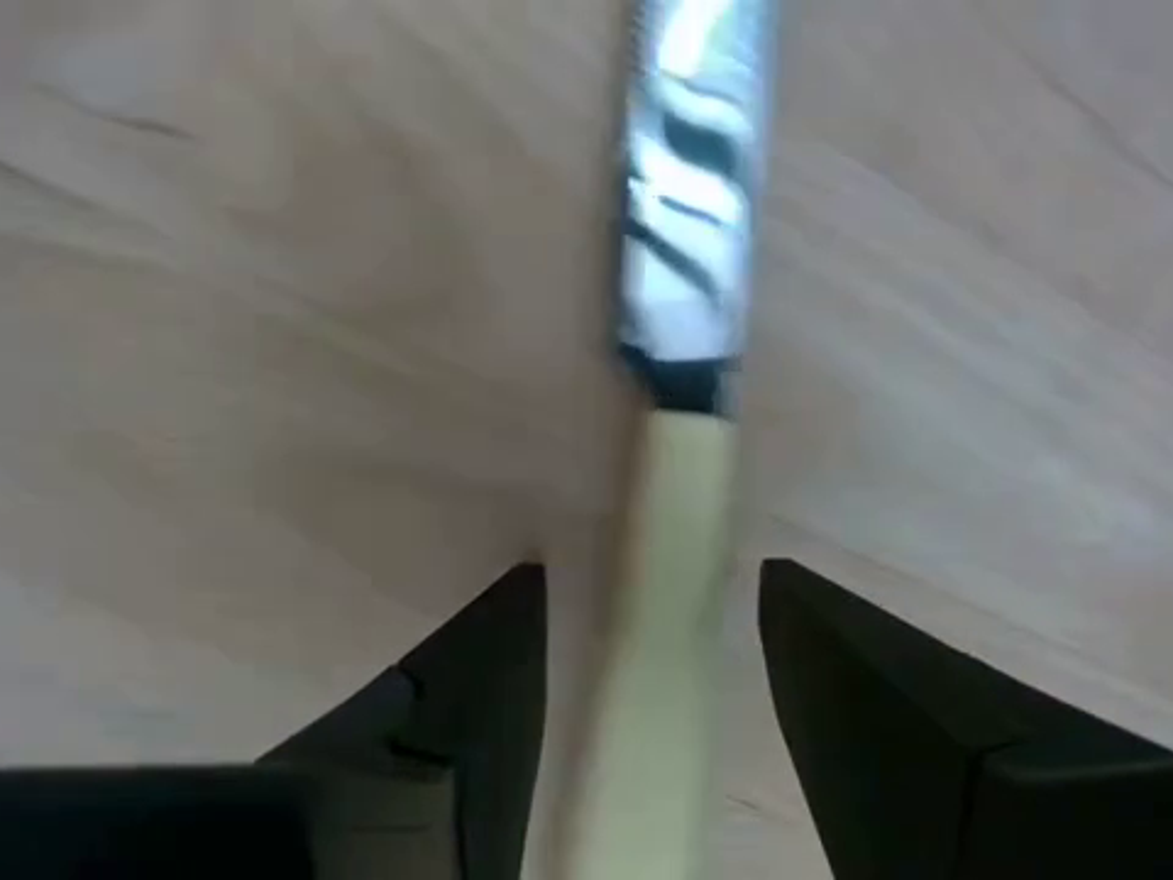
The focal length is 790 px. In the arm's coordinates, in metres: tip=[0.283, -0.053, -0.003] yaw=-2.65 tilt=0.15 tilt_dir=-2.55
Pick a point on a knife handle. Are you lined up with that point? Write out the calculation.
Knife handle: pixel (670, 587)
Going straight down, the gripper lands at: (641, 576)
Gap right in the image ≈ 0.004 m
Gap up in the image ≈ -0.001 m
Image right, in the arm's axes = (cos(yaw), sin(yaw)) = (cos(-2.65), sin(-2.65)) = (-0.882, -0.472)
Image up, in the arm's axes = (-sin(yaw), cos(yaw)) = (0.472, -0.882)
Move = gap right × image right + gap up × image up = 0.004 × (-0.882, -0.472) + (-0.001) × (0.472, -0.882) = (-0.004, -0.001) m
Goal = tip + move = (0.283, -0.053) + (-0.004, -0.001) = (0.279, -0.054) m
Distance to move = √((-0.004)² + (-0.001)²) = 0.004 m
Lined up (within 0.02 m)? 0.004 < 0.02, so yes
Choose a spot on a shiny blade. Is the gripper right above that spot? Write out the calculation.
Shiny blade: pixel (690, 160)
Going straight down, the gripper lands at: (641, 576)
Gap right in the image ≈ 0.008 m
Gap up in the image ≈ 0.056 m
Image right, in the arm's axes = (cos(yaw), sin(yaw)) = (cos(-2.65), sin(-2.65)) = (-0.882, -0.472)
Image up, in the arm's axes = (-sin(yaw), cos(yaw)) = (0.472, -0.882)
Move = gap right × image right + gap up × image up = 0.008 × (-0.882, -0.472) + 0.056 × (0.472, -0.882) = (0.019, -0.053) m
Goal = tip + move = (0.283, -0.053) + (0.019, -0.053) = (0.302, -0.106) m
Distance to move = √(0.019² + (-0.053)²) = 0.056 m
Lined up (within 0.02 m)? 0.056 ≥ 0.02, so no
